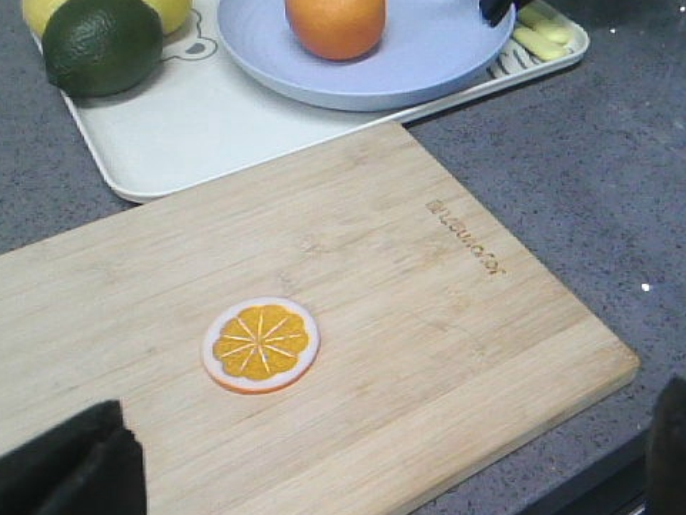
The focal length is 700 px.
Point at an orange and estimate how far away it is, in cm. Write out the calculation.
Position in the image: (338, 29)
Edges: (293, 28), (382, 28)
Size in pixels = 382 − 293 = 89 px
Actual size ≈ 6.6 cm
Depth = focal length × actual size / size in pixels = 700 × 6.6 / 89 = 51.9 cm
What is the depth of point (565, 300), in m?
0.370
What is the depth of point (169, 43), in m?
0.560
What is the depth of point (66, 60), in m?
0.468
